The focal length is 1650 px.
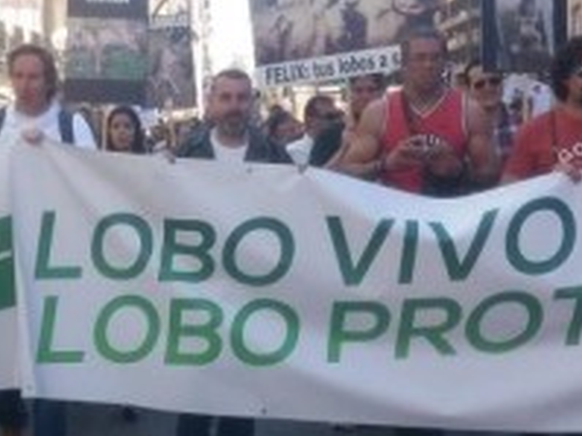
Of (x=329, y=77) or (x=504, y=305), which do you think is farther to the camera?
(x=329, y=77)

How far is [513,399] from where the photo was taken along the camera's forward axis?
670cm

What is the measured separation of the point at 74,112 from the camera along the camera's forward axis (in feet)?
26.2

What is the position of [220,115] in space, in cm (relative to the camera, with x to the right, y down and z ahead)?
(-32, -46, 742)

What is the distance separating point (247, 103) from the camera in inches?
294

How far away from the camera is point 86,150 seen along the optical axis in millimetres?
6818

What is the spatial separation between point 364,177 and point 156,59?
64.3ft

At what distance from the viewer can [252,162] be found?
701 cm

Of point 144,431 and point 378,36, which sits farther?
point 378,36

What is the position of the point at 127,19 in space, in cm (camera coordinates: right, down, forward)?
(-250, -303, 2504)

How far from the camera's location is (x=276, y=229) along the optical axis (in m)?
6.78

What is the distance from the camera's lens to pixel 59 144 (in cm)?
689

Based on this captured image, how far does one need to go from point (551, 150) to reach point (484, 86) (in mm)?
6093

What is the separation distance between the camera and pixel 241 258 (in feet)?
22.3

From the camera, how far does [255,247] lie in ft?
22.3

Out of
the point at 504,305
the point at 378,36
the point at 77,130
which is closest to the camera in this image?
the point at 504,305

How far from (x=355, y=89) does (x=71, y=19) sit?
39.5 ft

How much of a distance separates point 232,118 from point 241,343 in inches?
45.6

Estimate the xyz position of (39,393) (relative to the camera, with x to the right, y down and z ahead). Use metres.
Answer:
(-1.04, 0.73, 6.78)

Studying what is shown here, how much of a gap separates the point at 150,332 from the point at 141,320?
61 mm

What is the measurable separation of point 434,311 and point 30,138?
1.81 m

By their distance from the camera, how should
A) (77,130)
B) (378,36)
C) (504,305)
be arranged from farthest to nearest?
(378,36)
(77,130)
(504,305)

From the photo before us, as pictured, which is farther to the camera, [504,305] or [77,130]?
[77,130]
